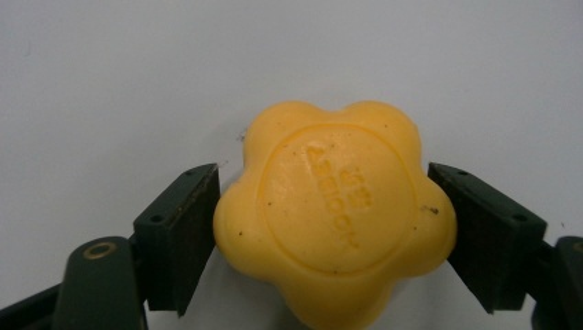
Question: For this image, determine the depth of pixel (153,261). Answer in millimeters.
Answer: 65

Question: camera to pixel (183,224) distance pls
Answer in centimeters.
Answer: 6.9

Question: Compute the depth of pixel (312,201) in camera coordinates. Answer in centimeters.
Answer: 7.4

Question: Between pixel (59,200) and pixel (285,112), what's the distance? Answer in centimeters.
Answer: 9.2

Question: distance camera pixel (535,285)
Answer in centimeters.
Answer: 6.4

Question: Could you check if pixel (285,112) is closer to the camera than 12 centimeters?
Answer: Yes

